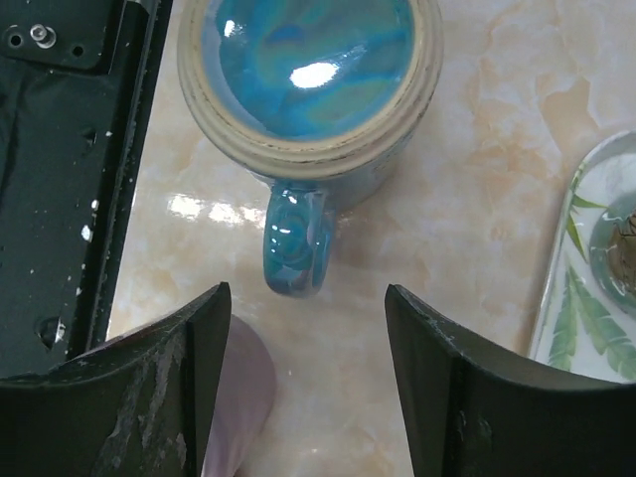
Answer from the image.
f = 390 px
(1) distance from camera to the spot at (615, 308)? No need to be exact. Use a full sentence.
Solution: Relative to the camera, the spot at (615, 308) sits at a depth of 0.21m.
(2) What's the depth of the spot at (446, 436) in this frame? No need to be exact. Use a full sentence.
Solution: From the viewpoint of this photo, the spot at (446, 436) is 0.08m away.
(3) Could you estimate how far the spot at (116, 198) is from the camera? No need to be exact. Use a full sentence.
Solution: As far as I can tell, the spot at (116, 198) is 0.24m from the camera.
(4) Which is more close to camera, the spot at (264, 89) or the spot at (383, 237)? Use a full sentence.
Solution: Of the spot at (264, 89) and the spot at (383, 237), the lower depth value goes to the spot at (264, 89).
